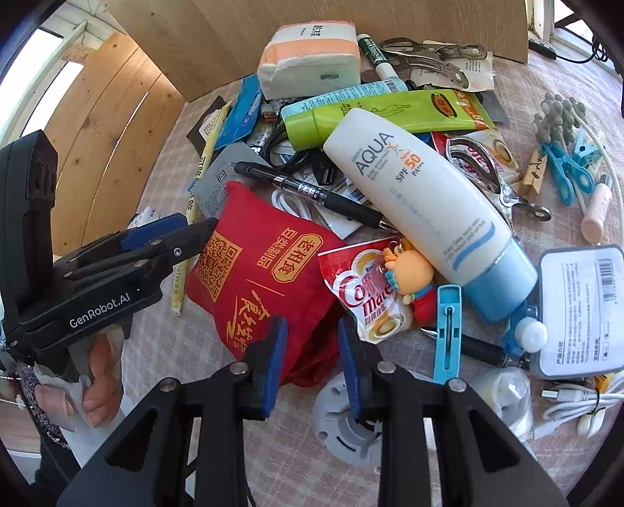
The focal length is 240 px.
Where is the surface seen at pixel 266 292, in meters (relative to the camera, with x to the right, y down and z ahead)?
(-0.023, 0.016, 0.119)

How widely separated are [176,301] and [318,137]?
0.659ft

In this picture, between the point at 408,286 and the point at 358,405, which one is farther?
the point at 408,286

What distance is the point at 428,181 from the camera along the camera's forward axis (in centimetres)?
9.9

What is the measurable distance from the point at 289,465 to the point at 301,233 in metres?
0.18

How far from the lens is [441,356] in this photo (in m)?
0.10

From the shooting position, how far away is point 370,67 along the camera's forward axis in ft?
0.52

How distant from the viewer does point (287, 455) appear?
0.462ft

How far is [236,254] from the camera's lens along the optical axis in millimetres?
127

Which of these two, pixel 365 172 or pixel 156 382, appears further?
pixel 156 382

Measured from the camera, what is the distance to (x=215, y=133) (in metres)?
0.22

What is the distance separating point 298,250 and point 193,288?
7.5 cm

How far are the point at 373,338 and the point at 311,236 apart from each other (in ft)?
0.21

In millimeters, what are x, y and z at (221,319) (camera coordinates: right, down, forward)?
(-52, 34, 128)

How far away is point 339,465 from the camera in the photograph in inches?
4.86

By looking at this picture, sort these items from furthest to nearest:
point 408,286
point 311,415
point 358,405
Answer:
point 311,415 > point 408,286 > point 358,405

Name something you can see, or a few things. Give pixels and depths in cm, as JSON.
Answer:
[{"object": "red pouch", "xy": [254, 273], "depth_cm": 12.2}, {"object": "white sunscreen bottle", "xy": [421, 203], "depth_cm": 10.3}]

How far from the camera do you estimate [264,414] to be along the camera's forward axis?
2.47 inches
